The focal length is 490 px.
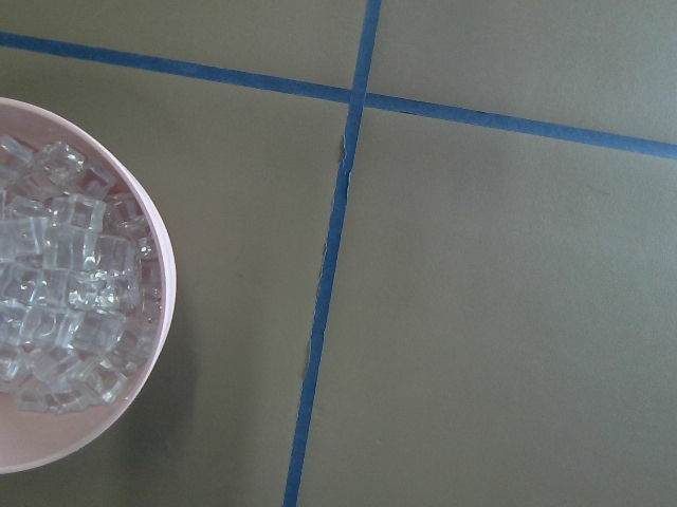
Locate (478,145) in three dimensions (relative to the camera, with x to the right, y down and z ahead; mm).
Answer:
(99, -76, 350)

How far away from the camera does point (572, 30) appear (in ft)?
1.14

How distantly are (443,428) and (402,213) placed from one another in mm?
160

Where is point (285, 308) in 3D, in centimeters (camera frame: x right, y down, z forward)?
(-3.9, 4.1, 35.3)

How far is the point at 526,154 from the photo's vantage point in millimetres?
350

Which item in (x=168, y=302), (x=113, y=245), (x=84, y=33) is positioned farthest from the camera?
(x=84, y=33)

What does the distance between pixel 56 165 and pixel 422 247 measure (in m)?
0.24

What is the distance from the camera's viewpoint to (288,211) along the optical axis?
13.79 inches

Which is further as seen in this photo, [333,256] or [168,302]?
[333,256]

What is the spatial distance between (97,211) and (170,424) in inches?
6.38

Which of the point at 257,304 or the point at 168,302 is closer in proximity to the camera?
the point at 168,302

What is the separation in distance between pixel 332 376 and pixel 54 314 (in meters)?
0.18

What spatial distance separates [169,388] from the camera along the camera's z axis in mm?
355

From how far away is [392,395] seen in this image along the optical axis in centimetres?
35.6

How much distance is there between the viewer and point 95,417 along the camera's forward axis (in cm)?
28.5

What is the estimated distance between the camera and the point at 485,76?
348 millimetres

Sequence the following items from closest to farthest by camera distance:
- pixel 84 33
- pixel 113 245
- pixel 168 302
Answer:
pixel 168 302, pixel 113 245, pixel 84 33

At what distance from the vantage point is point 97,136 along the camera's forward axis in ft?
1.14

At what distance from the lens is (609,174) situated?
35.2cm

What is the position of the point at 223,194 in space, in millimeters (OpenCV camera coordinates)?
(-83, -41, 349)

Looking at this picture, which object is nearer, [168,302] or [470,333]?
[168,302]

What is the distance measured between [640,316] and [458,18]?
25.2 cm

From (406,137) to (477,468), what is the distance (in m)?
0.25
